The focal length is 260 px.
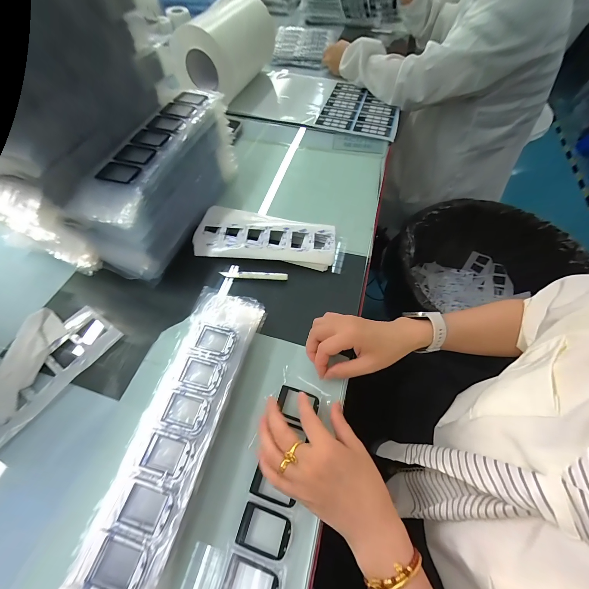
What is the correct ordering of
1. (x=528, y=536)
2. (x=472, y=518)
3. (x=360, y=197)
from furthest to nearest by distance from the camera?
1. (x=360, y=197)
2. (x=472, y=518)
3. (x=528, y=536)

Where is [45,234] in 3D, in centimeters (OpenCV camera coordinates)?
(-31.7, -7.6, 32.9)

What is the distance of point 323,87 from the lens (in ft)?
2.611

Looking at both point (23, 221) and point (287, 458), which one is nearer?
point (287, 458)

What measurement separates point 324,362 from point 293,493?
0.135 m

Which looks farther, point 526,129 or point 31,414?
point 526,129

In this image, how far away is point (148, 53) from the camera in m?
0.407

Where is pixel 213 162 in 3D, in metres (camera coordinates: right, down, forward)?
(-0.152, -0.246, 0.483)

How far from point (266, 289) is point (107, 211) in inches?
9.00

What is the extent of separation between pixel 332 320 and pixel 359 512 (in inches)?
7.67

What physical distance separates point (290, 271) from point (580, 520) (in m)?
0.368

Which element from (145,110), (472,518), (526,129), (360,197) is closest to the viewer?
(472,518)

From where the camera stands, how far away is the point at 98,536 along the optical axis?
9.00 inches

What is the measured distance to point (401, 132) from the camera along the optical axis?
0.795 m

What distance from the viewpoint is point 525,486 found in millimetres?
186

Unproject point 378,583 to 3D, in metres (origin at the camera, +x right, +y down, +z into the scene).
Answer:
(0.069, 0.238, 0.213)

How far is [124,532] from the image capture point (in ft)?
0.753

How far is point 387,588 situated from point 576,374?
0.745 ft

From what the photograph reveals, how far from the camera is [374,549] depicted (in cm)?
22.1

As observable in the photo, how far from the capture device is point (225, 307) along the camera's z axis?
13.52 inches

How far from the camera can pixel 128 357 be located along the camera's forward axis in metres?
0.534

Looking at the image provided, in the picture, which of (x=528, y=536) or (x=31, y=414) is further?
(x=31, y=414)

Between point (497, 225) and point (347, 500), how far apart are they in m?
0.948
